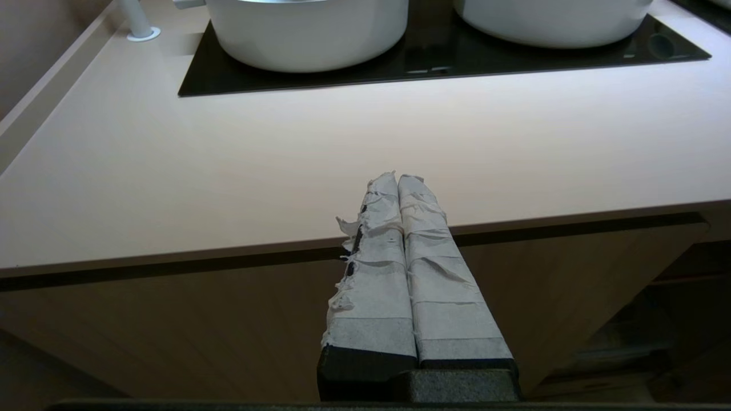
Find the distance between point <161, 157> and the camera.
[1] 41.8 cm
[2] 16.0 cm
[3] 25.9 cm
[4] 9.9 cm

1

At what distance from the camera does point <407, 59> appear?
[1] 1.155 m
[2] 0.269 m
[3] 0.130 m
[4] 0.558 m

4

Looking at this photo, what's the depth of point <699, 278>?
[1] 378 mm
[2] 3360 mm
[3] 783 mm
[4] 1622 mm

3

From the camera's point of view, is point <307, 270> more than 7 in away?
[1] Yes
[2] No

1

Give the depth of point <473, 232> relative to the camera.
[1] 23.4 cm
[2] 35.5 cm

2

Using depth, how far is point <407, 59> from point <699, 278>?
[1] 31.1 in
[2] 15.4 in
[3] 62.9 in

1

